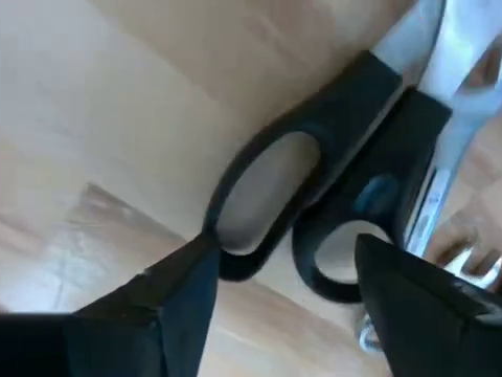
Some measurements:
**If the black scissors at (336, 182) tows the silver wrench at (456, 120) behind it, which way is the pair heading in the image, left or right?
(1) right (2) left**
(2) left

**If the silver wrench at (456, 120) started tipping sideways toward the black scissors at (336, 182), which side of the silver wrench at (456, 120), right or left as the camera sees it, would need a brace?
(1) left (2) right**
(1) left

